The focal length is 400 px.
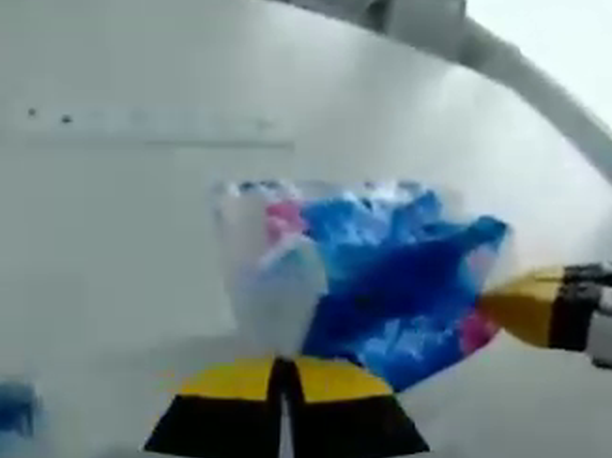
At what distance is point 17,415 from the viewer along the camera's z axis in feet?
0.402

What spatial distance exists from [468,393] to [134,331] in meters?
0.235

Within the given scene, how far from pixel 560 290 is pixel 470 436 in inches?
5.64

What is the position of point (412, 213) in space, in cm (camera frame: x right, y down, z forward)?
(5.2, -0.7, 18.9)

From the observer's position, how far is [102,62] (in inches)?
14.28

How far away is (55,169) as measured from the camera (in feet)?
0.800

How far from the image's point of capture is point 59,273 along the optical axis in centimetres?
19.7

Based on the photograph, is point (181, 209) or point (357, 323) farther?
point (181, 209)

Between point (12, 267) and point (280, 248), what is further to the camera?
point (12, 267)

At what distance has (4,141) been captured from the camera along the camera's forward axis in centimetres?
23.4

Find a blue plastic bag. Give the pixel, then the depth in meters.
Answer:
[368,276], 0.140 meters

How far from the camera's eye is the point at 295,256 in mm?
137

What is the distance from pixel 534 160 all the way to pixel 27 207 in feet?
3.155

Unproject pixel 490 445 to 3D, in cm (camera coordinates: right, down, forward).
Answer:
(13.5, 16.0, 23.7)

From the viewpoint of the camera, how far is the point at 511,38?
77.43 inches

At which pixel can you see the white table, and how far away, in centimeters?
(134, 57), 39.8 centimeters

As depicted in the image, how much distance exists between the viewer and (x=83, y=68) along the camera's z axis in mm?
341

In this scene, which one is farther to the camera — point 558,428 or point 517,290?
point 558,428

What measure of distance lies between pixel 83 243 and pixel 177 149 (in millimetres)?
130
